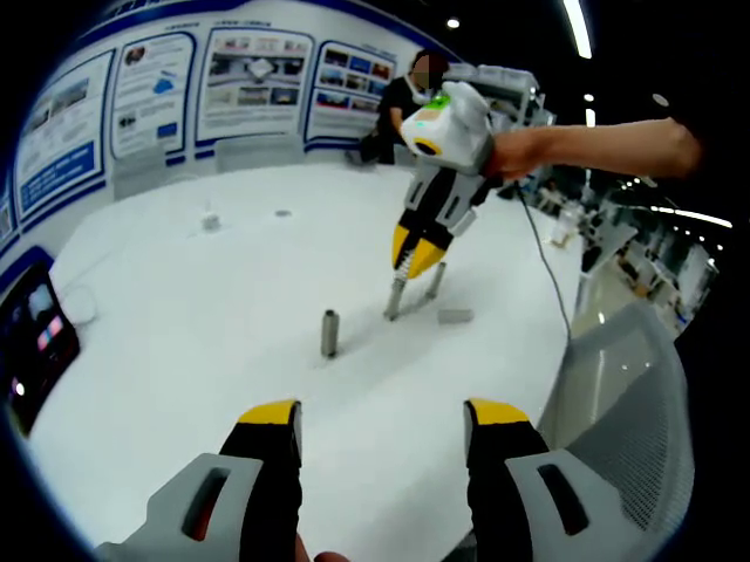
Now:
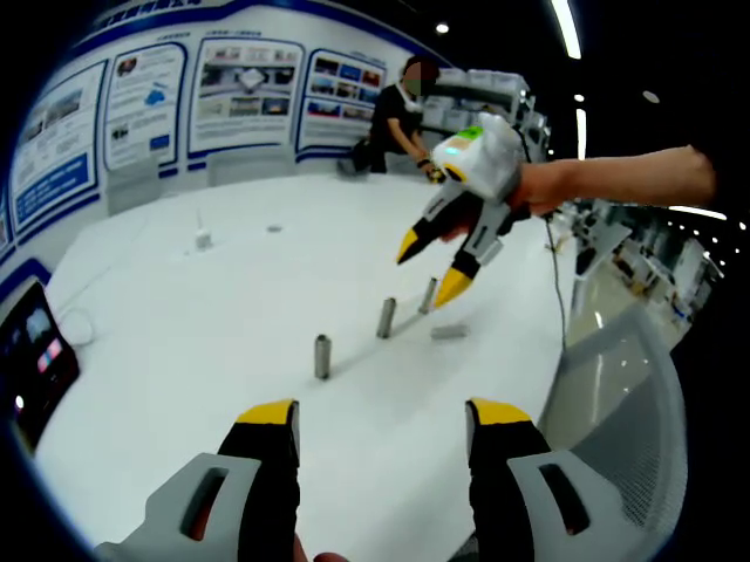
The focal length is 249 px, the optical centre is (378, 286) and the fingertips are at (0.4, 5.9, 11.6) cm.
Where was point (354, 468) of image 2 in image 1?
[358, 452]
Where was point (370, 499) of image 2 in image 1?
[373, 486]
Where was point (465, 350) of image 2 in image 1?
[471, 334]
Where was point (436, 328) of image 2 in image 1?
[443, 311]
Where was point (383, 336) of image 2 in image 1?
[390, 318]
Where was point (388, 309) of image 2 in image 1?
[396, 292]
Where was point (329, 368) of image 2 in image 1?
[337, 345]
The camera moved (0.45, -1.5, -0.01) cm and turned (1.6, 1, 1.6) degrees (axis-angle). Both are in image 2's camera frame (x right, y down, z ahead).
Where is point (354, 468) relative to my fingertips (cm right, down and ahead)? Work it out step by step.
In image 1: (358, 452)
Lens distortion: too large to triangulate
Depth ~ 17.0 cm
Right of the camera ~ -2.0 cm
Down from the camera ~ 15.5 cm
From the fingertips = (right, down, depth) - fingertips = (-2.0, 15.5, 17.0) - (0.4, 5.9, 11.6) = (-2.4, 9.6, 5.4) cm
If I closed now, would that point be between the fingertips? no
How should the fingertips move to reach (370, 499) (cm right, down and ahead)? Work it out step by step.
In image 1: (373, 486)
Lens distortion: too large to triangulate
Depth ~ 14.7 cm
Right of the camera ~ -0.6 cm
Down from the camera ~ 17.3 cm
From the fingertips = (right, down, depth) - fingertips = (-0.6, 17.3, 14.7) - (0.4, 5.9, 11.6) = (-1.0, 11.4, 3.1) cm
If I closed now, would that point be between the fingertips? no
